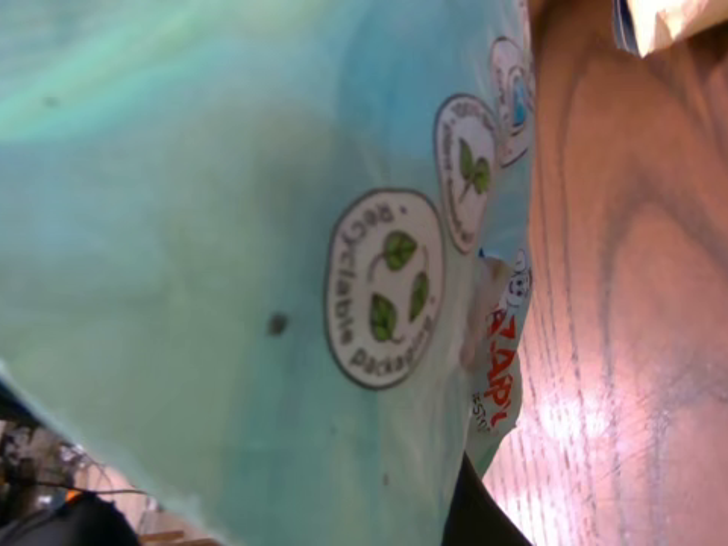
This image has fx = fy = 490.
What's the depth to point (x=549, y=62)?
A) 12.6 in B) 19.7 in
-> A)
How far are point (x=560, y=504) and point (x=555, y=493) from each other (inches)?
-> 0.2 in.
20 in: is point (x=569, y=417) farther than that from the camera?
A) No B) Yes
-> A)
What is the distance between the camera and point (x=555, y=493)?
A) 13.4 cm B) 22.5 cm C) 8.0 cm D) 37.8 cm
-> B)
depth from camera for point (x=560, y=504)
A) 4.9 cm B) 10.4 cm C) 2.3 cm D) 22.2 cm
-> D)
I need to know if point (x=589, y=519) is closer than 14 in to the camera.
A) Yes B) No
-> A)
